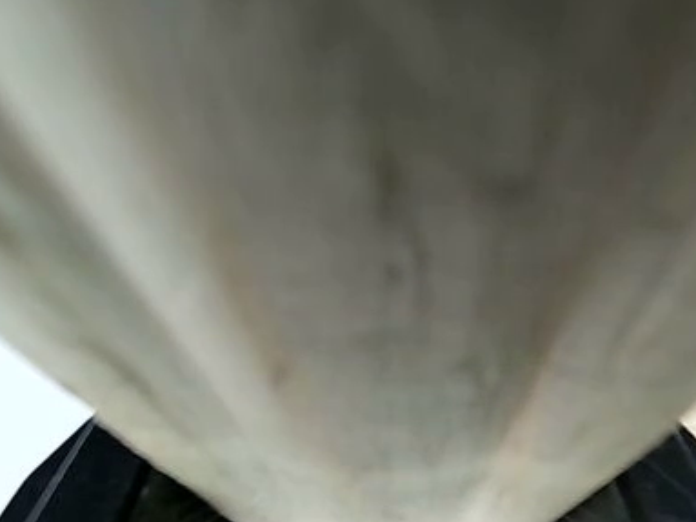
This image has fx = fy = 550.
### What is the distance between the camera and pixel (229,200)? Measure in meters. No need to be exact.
0.04 m.

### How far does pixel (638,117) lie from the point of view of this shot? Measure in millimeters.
33 mm.

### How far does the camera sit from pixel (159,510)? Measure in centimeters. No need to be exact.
6 cm.

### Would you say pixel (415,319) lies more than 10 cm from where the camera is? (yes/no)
No.

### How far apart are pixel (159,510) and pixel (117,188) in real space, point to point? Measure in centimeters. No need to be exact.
4 cm.

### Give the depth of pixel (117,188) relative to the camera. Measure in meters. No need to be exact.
0.04 m.

